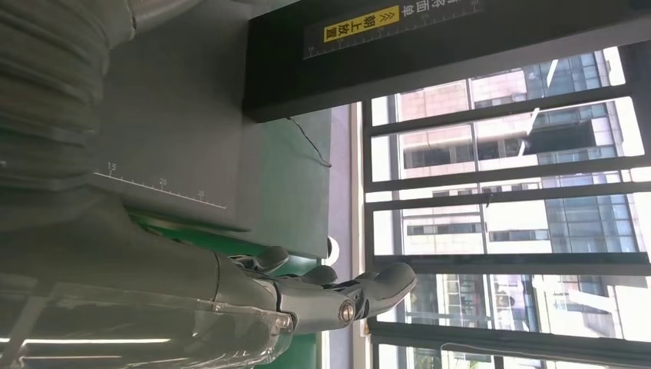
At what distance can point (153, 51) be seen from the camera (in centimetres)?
27.6

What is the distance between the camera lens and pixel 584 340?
4.154ft

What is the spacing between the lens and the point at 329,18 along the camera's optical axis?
1.132 ft

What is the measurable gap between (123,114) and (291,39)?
19.1 cm

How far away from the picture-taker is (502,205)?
149.6 cm

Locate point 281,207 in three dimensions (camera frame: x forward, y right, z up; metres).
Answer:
(0.463, -0.060, -0.025)

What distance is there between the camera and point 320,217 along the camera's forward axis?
561 mm

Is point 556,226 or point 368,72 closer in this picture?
point 368,72

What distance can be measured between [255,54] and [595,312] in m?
1.589

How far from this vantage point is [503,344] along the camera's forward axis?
137.3cm

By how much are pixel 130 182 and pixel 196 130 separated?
82 millimetres

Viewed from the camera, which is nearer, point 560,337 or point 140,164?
point 140,164

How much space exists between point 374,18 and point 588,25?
0.570 feet

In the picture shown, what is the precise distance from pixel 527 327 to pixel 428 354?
432 mm

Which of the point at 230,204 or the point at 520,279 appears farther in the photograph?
the point at 520,279

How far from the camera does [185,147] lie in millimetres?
302

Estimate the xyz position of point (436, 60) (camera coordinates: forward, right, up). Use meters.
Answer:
(0.288, 0.098, 0.112)

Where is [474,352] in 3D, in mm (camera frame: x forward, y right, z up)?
(1420, 648, -708)

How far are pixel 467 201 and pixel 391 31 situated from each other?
140.6 centimetres

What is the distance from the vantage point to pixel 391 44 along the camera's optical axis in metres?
0.309

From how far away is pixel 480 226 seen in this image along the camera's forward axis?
151.4 cm
